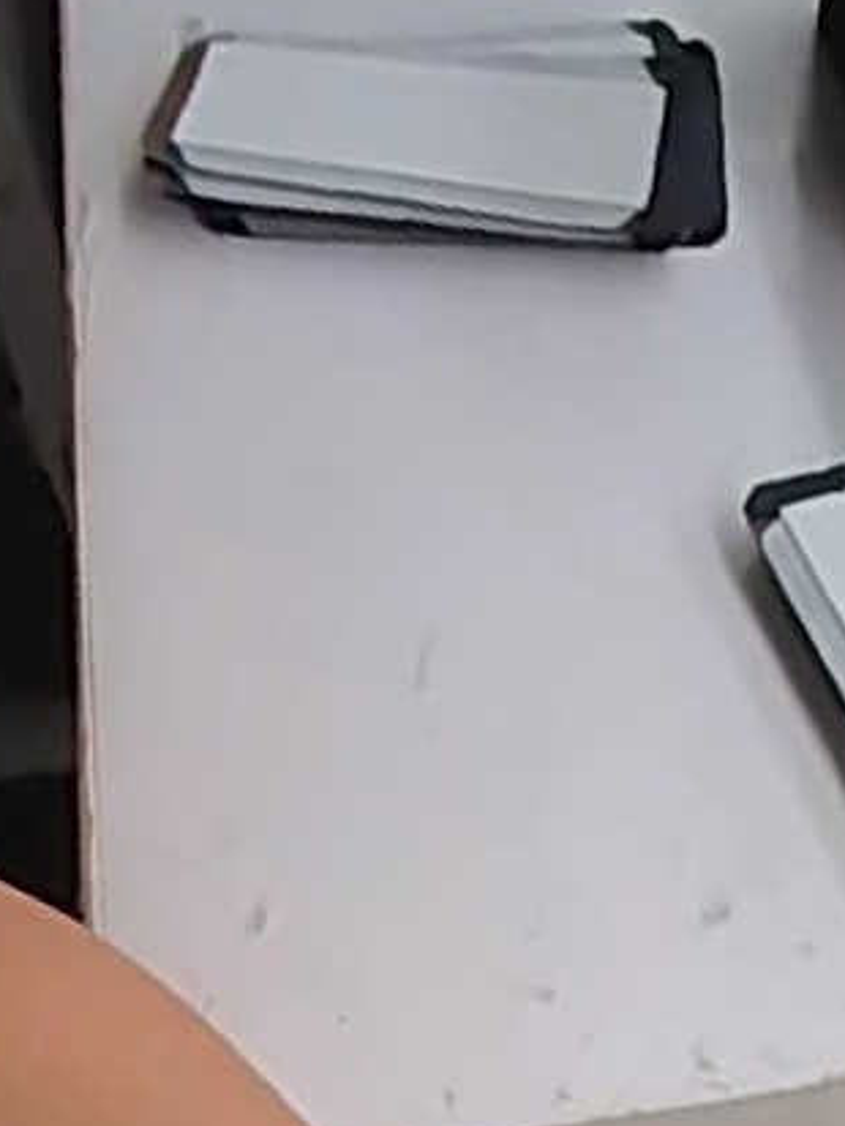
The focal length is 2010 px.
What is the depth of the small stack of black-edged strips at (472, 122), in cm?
63.7
